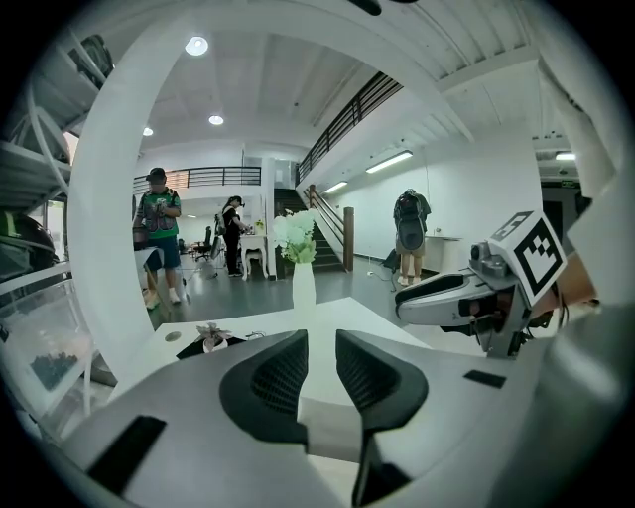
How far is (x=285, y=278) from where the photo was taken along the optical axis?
8.372 feet

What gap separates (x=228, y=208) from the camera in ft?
8.033

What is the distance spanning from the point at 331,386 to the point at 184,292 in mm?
2735

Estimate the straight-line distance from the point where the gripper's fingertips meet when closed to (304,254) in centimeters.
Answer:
31.0

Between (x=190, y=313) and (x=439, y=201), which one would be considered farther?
(x=439, y=201)

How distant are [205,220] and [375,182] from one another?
590.0 cm

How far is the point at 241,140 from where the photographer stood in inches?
178.56

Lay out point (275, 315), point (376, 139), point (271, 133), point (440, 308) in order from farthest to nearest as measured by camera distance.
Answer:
point (271, 133) > point (376, 139) > point (275, 315) > point (440, 308)

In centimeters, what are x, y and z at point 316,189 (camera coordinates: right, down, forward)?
(-12.3, -223.2, 474.1)

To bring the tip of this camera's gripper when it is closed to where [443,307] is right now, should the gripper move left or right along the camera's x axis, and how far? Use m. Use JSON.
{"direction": "right", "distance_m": 0.114}

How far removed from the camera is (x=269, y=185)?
2290mm

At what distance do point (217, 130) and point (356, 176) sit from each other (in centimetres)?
541.3

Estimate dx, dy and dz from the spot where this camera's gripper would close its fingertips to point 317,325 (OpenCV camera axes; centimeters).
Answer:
(-1.7, 17.8, 36.0)

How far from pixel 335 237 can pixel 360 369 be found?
11.115 feet

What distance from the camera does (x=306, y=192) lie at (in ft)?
15.690

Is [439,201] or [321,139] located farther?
[321,139]

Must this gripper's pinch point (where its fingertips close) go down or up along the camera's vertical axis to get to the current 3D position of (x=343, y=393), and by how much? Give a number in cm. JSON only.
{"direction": "down", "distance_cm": 21.4}

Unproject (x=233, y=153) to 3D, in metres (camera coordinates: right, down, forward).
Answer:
(-3.439, -4.117, 4.833)

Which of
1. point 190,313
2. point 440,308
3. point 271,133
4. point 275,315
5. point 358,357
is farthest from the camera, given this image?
point 271,133

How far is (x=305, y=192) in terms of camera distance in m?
4.852

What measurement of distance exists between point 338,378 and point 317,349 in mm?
105

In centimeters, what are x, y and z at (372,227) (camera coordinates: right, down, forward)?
(139.9, -75.1, 381.7)

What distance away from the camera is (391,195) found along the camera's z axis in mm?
3185

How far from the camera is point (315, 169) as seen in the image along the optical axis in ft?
12.685

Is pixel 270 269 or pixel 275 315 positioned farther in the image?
pixel 270 269

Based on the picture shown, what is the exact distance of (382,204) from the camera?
11.315 feet

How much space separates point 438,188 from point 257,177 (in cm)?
594.0
